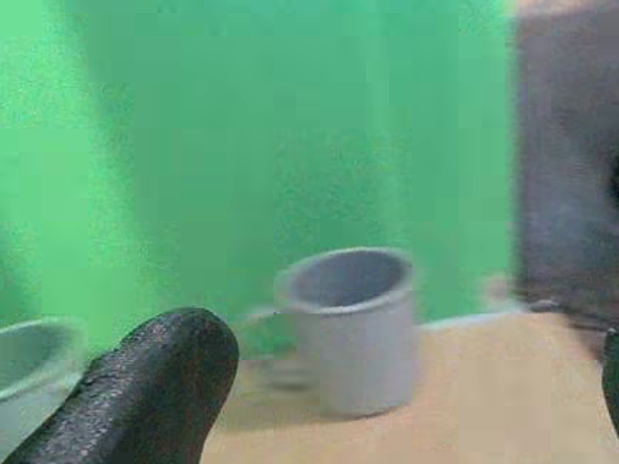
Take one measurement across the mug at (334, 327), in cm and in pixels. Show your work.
Actual size ≈ 10.9 cm
Edges: (330, 252), (340, 414)
Apparent size = √((340 - 330)² + (414 - 252)²) = 162 px
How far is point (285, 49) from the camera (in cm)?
35.7
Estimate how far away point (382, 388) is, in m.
0.362
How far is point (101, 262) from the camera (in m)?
0.395
